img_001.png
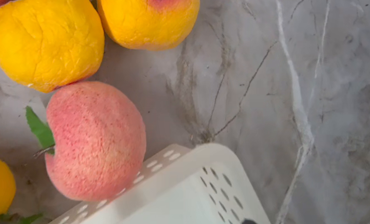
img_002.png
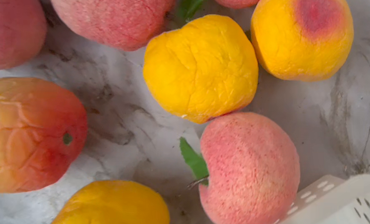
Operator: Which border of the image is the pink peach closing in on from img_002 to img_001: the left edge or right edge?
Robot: left edge
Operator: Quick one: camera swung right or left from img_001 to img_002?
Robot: left
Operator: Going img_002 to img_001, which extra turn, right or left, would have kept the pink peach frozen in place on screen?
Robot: left
